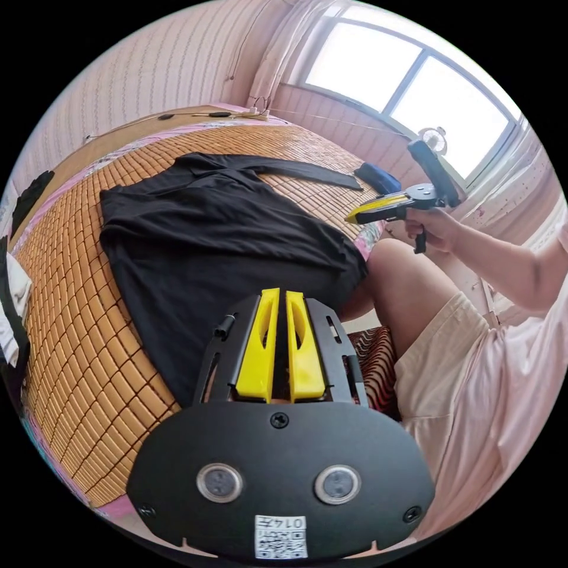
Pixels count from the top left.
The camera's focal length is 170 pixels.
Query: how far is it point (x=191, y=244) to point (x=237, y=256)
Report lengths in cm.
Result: 9.0 centimetres
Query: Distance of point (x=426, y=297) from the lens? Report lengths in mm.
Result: 305 millimetres
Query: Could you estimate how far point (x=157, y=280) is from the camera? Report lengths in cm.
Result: 23.3 centimetres
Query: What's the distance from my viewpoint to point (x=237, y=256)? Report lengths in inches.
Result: 11.7 inches
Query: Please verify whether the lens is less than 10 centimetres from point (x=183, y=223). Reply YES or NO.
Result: NO
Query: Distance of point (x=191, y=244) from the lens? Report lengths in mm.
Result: 268 millimetres
